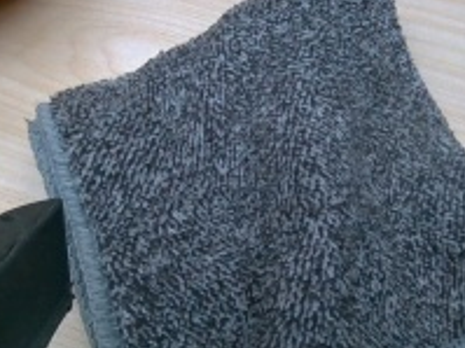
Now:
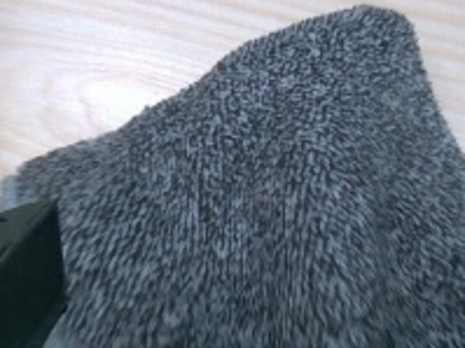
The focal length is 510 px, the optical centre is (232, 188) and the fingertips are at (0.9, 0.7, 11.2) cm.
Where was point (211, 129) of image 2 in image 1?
[216, 65]
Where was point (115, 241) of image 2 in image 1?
[134, 152]
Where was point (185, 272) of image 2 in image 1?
[191, 183]
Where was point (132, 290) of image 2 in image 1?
[147, 195]
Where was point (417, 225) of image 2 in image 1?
[388, 150]
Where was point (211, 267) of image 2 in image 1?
[213, 181]
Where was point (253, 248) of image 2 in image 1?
[249, 165]
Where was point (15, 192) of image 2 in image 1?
[49, 112]
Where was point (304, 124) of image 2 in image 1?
[294, 60]
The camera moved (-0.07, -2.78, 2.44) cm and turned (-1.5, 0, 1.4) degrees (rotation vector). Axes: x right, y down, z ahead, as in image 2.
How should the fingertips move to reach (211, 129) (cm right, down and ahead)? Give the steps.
In image 1: (216, 65)
Lens distortion: small
With the camera's turn undone = (216, 65) rotated by (1.5, 0, -1.4) degrees = (213, 51)
Shift in y = 51 - 129 = -78 px
Pixels from centre = 51 - 188 = -137 px
Depth = (focal length * move down - pixels from centre * move ahead) / shift = (510 * (-2.78) - (-137) * 2.44) / (-78) = (-1417.8 - (-334.28)) / (-78) = -1083.52 / (-78) = 13.9 cm
Right of the camera = (x - centre x) * depth / focal length = (211 - 232) * 13.9 / 510 = -0.6 cm
Down from the camera = (y - centre y) * depth / focal length = (129 - 188) * 13.9 / 510 = -1.6 cm
From the fingertips = (right, down, depth) - fingertips = (-0.6, -1.6, 13.9) - (0.9, 0.7, 11.2) = (-1.5, -2.3, 2.7) cm
Is that point where the fingertips would close? no
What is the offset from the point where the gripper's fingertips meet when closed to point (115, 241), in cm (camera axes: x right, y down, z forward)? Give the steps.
In image 1: (134, 152)
Lens distortion: small
With the camera's turn undone = (134, 152) rotated by (1.5, 0, -1.4) degrees = (133, 141)
Shift in y = 141 - 241 = -100 px
Pixels from centre = 141 - 188 = -47 px
Depth = (focal length * move down - pixels from centre * move ahead) / shift = (510 * (-2.78) - (-47) * 2.44) / (-100) = (-1417.8 - (-114.68)) / (-100) = -1303.12 / (-100) = 13.0 cm
Right of the camera = (x - centre x) * depth / focal length = (115 - 232) * 13.0 / 510 = -3.0 cm
Down from the camera = (y - centre y) * depth / focal length = (241 - 188) * 13.0 / 510 = 1.4 cm
From the fingertips = (right, down, depth) - fingertips = (-3.0, 1.4, 13.0) - (0.9, 0.7, 11.2) = (-3.9, 0.7, 1.8) cm
Is that point where the fingertips would close? maybe
